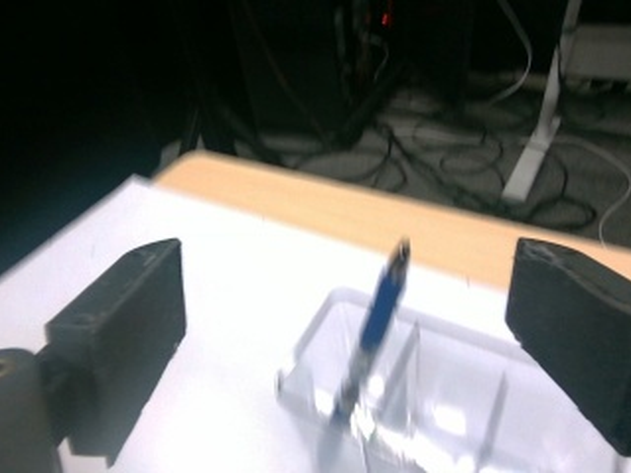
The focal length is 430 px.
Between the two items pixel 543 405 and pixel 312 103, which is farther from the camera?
pixel 312 103

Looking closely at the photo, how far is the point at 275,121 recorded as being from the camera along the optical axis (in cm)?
160.0

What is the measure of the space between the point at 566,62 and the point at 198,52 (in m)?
1.072

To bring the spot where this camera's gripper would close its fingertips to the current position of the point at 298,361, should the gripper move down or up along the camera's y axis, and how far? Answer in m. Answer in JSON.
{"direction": "down", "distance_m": 0.049}

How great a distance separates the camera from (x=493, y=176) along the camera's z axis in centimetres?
138.9

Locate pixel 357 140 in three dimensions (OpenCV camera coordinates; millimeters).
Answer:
(162, -368, 1651)

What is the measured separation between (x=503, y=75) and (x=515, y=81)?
2.12 inches

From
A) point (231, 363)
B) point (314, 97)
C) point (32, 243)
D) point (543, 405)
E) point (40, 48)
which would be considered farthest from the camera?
point (314, 97)

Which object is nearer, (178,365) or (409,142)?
(178,365)

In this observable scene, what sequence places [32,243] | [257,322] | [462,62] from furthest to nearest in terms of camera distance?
[462,62] → [32,243] → [257,322]

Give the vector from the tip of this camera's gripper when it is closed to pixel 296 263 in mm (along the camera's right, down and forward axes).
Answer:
(-23, 17, 259)

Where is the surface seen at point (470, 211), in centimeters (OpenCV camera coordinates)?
(46.2, -7.4, 128.7)

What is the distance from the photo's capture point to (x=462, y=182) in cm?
139.0

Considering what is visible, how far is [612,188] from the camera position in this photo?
127.6cm

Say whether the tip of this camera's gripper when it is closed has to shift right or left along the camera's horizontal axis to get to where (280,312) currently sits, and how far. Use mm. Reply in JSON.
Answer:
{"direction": "left", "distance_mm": 34}

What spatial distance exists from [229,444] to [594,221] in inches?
49.43

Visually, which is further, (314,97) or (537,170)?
(314,97)

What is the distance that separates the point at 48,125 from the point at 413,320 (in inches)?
43.03

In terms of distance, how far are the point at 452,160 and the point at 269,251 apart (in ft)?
4.061

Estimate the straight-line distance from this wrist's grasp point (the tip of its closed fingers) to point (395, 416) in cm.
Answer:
10.5

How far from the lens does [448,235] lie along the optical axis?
0.398 m

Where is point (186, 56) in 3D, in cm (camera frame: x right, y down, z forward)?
(-35.9, -50.2, 118.0)

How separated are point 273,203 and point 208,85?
0.948m

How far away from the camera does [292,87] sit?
1533mm

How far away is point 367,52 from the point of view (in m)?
1.660

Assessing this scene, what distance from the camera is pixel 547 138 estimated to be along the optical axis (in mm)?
1427

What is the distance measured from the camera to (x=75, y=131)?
106.6cm
